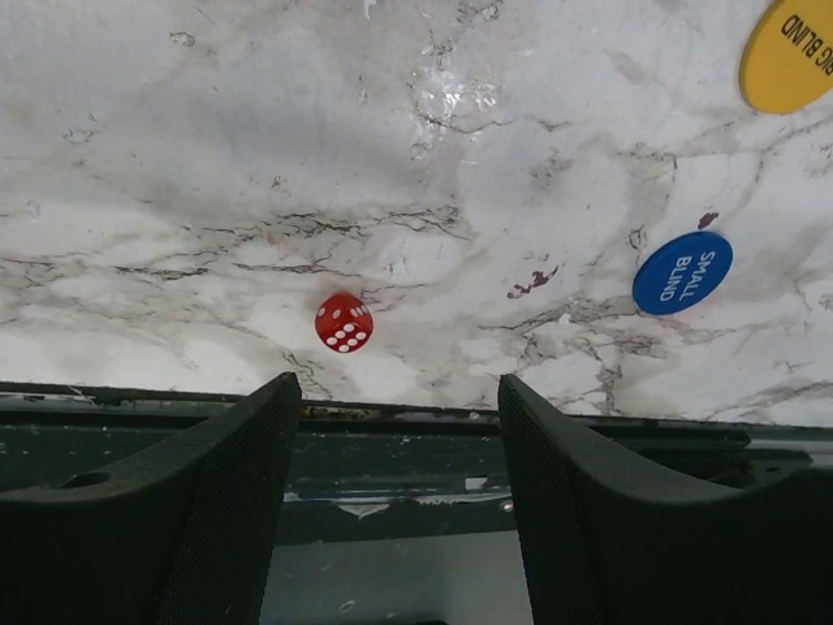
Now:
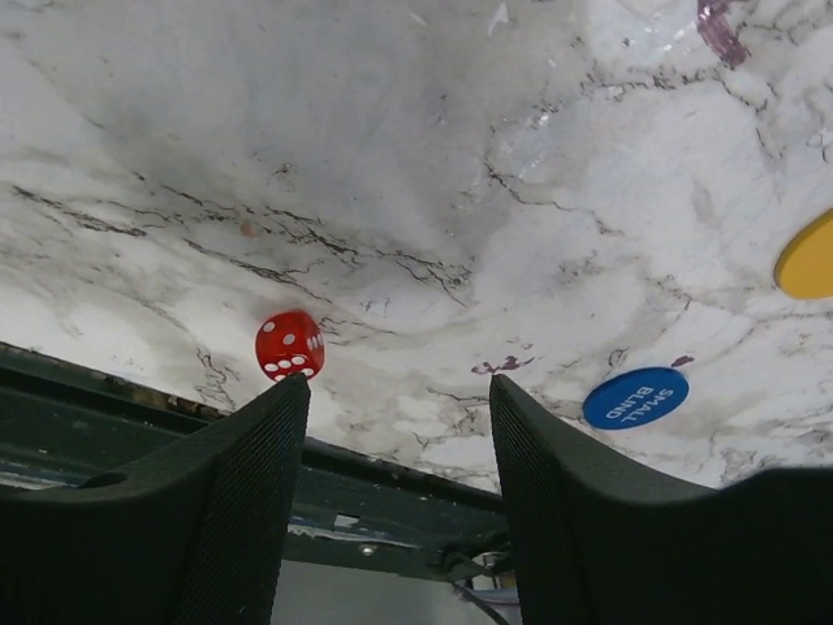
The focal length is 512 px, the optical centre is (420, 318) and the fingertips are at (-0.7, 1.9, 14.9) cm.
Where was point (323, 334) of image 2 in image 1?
[368, 305]
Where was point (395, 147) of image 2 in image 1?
[345, 131]
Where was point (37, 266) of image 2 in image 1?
[150, 321]
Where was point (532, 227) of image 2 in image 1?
[487, 149]
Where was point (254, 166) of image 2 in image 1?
[255, 188]
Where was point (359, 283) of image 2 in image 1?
[374, 251]
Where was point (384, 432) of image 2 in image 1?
[463, 381]
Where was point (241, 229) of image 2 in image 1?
[268, 241]
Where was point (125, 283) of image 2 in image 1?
[209, 313]
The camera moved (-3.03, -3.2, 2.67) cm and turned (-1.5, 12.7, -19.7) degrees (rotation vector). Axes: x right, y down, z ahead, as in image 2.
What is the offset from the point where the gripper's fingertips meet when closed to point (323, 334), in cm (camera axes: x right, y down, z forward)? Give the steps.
Match in image 1: (368, 305)
Lens distortion: small
Without the rotation = (368, 305) rotated by (1.5, -12.7, 19.7) degrees = (261, 253)
Shift in y = 253 - 334 = -81 px
Pixels from centre = 253 - 318 = -65 px
Depth = (focal length * move down - pixels from centre * move ahead) / shift = (512 * (-3.2) - (-65) * 2.67) / (-81) = (-1638.4 - (-173.55)) / (-81) = -1464.85 / (-81) = 18.1 cm
Right of the camera = (x - centre x) * depth / focal length = (323 - 420) * 18.1 / 512 = -3.4 cm
Down from the camera = (y - centre y) * depth / focal length = (334 - 318) * 18.1 / 512 = 0.6 cm
From the fingertips = (right, down, depth) - fingertips = (-3.4, 0.6, 18.1) - (-0.7, 1.9, 14.9) = (-2.7, -1.3, 3.2) cm
Between the fingers? no
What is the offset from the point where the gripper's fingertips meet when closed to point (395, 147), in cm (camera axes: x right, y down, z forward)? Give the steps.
Match in image 1: (345, 131)
Lens distortion: small
Without the rotation = (345, 131) rotated by (1.5, -12.7, 19.7) degrees = (300, 72)
Shift in x = 300 - 395 = -95 px
Pixels from centre = 300 - 420 = -120 px
Depth = (focal length * move right - pixels from centre * move ahead) / shift = (512 * (-3.03) - (-120) * 2.67) / (-95) = (-1551.36 - (-320.4)) / (-95) = -1230.96 / (-95) = 13.0 cm
Right of the camera = (x - centre x) * depth / focal length = (395 - 420) * 13.0 / 512 = -0.6 cm
Down from the camera = (y - centre y) * depth / focal length = (147 - 318) * 13.0 / 512 = -4.3 cm
From the fingertips = (right, down, depth) - fingertips = (-0.6, -4.3, 13.0) - (-0.7, 1.9, 14.9) = (0.1, -6.2, -1.9) cm
Between the fingers? no
